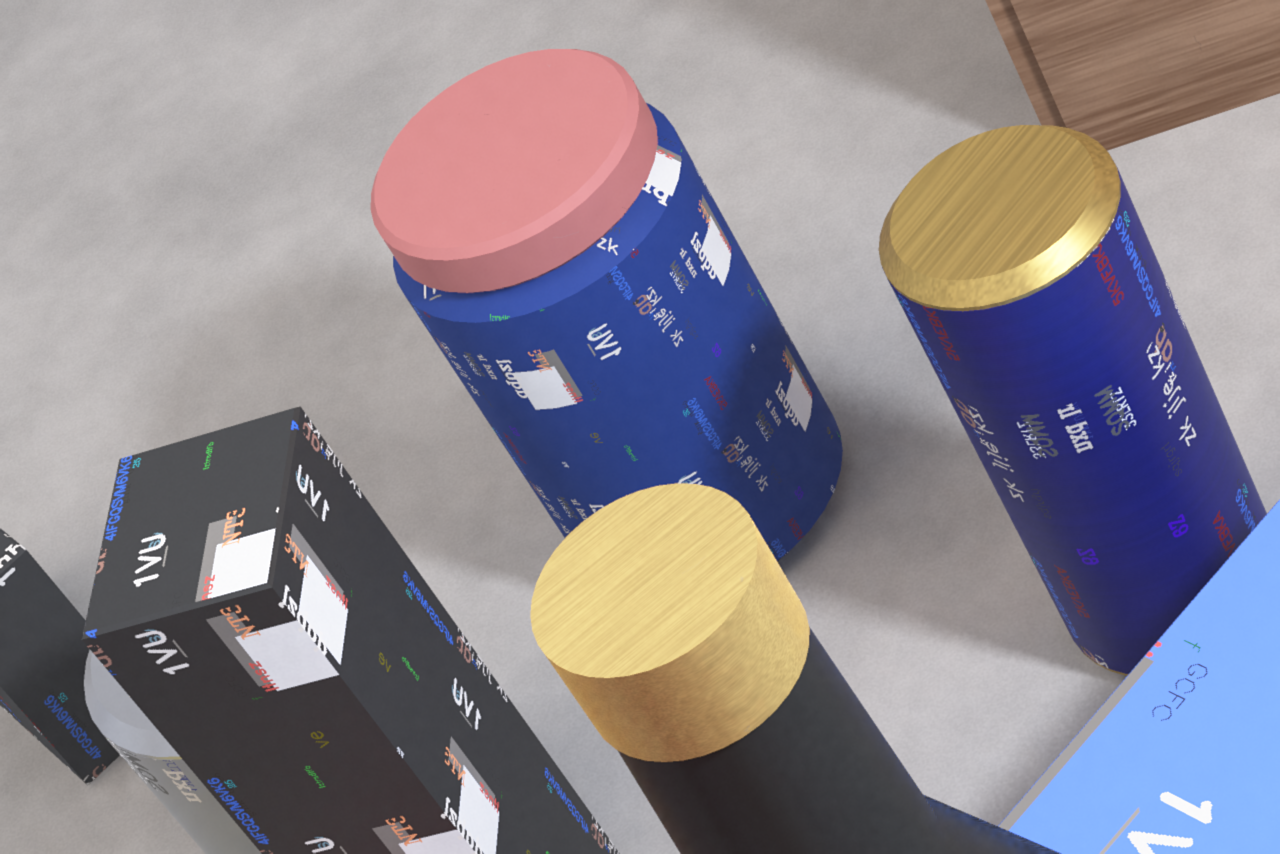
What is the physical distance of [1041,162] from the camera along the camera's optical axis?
67.0 centimetres

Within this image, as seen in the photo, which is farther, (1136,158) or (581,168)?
(1136,158)

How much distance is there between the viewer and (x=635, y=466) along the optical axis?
0.778 meters

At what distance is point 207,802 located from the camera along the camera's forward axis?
0.711 meters

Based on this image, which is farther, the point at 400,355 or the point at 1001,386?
the point at 400,355

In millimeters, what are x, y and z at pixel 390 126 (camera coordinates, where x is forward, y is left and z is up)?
(1020, 79, 96)

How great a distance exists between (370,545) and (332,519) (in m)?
0.016

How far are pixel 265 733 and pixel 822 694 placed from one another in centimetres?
23.0

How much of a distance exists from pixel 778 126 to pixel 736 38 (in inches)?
1.95

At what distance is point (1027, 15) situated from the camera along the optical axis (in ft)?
2.752

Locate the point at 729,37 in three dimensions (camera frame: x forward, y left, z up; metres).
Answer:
(0.977, -0.027, 0.119)

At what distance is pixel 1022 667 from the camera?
2.494ft

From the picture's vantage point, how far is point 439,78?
1.027 meters

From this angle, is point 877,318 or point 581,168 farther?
point 877,318

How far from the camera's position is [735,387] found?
2.554 feet

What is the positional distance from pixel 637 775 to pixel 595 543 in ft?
0.098

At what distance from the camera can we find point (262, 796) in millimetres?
619
